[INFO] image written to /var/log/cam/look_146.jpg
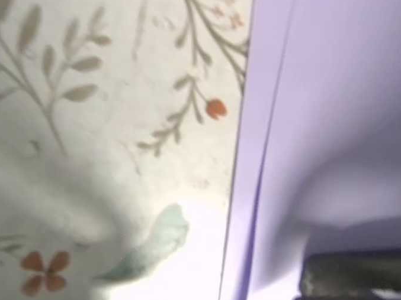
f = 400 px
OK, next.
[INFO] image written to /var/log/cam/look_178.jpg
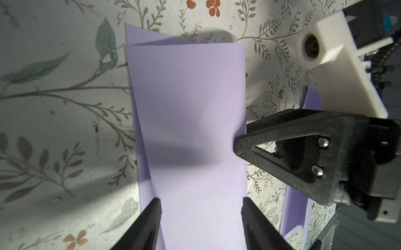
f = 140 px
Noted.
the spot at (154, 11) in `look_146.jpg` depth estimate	0.09 m
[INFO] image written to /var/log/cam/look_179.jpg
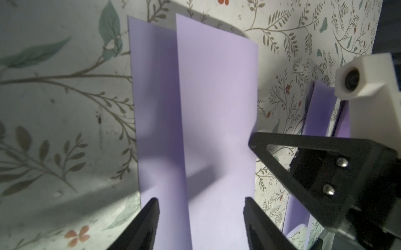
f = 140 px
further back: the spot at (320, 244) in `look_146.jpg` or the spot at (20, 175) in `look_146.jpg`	the spot at (320, 244) in `look_146.jpg`
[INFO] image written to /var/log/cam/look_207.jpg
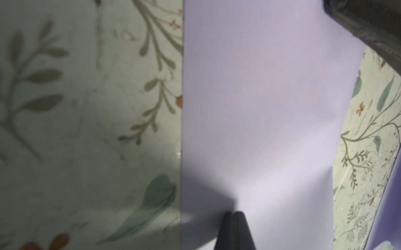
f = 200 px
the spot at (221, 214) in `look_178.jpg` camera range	0.14 m
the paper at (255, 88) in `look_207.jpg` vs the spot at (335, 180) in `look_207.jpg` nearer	the paper at (255, 88) in `look_207.jpg`
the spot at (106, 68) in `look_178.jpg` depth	0.09 m
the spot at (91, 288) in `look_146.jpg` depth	0.11 m
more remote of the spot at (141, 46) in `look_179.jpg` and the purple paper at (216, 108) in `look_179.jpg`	the purple paper at (216, 108) in `look_179.jpg`
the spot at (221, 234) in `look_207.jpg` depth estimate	0.08 m
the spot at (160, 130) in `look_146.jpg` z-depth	0.10 m
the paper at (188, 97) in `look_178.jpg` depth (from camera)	0.11 m
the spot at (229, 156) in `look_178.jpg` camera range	0.13 m
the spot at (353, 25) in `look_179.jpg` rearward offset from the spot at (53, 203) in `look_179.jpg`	0.22 m
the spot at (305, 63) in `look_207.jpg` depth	0.08 m
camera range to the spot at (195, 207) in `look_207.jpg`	0.09 m
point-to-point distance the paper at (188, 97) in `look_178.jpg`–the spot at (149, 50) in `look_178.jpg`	0.04 m
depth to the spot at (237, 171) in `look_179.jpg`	0.14 m
